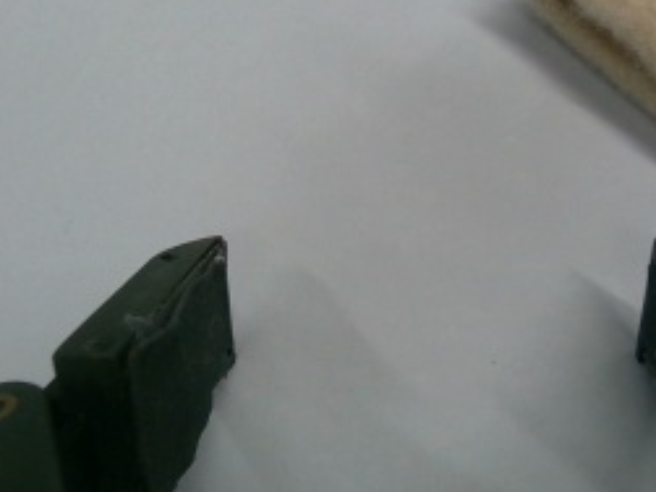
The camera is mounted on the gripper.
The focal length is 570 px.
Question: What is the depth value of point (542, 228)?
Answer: The distance from the camera to point (542, 228) is 11.5 cm.

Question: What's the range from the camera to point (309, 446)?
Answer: Relative to the camera, point (309, 446) sits at a depth of 10.0 cm.

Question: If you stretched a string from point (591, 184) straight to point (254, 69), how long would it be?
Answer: Going straight from point (591, 184) to point (254, 69) covers 8.5 cm.

